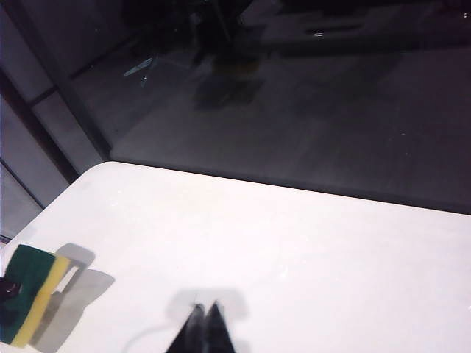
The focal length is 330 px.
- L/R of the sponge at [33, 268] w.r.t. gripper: left
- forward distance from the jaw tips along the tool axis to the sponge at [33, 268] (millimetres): 218
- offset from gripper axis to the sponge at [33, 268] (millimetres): 243 to the left and 223 down
